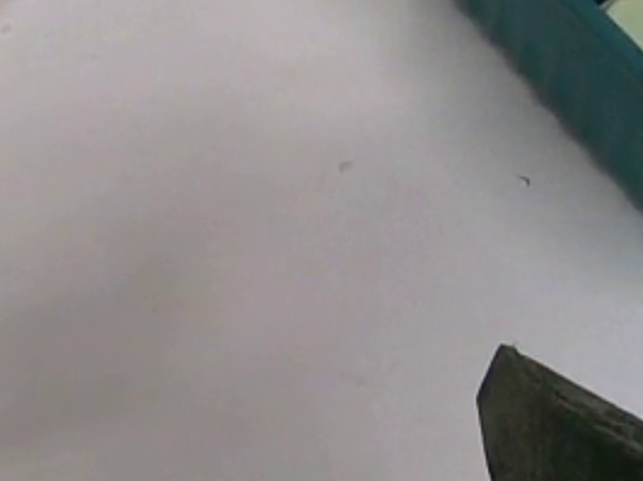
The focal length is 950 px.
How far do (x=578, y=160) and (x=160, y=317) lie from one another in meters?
0.144

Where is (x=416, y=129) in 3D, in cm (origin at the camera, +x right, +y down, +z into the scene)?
(3.1, -3.7, 33.0)

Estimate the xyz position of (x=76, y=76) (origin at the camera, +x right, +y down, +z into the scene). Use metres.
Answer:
(-0.091, -0.061, 0.342)

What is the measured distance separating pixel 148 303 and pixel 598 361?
13.5 centimetres

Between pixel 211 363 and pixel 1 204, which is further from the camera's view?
pixel 1 204

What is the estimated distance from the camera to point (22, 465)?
273 mm

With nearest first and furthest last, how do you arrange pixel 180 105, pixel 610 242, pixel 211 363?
pixel 211 363
pixel 610 242
pixel 180 105

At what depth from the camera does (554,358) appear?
0.957ft

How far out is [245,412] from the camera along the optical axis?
0.282 m

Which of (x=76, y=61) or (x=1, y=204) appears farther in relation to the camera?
(x=76, y=61)

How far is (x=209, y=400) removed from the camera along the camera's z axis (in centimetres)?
28.4

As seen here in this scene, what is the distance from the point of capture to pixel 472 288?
302 millimetres

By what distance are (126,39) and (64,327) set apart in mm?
118

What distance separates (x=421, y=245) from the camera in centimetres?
30.9

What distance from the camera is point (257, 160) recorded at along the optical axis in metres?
0.324

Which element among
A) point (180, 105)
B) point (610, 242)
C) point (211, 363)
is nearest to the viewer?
point (211, 363)

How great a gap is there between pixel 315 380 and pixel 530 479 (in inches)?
6.39

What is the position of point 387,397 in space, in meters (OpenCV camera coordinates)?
(0.019, 0.046, 0.285)

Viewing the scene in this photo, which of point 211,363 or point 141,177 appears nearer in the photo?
point 211,363

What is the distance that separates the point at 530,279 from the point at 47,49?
0.192 meters

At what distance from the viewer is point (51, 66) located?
13.59 inches

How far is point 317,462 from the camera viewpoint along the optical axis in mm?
276

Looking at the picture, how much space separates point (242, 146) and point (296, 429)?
0.333 ft
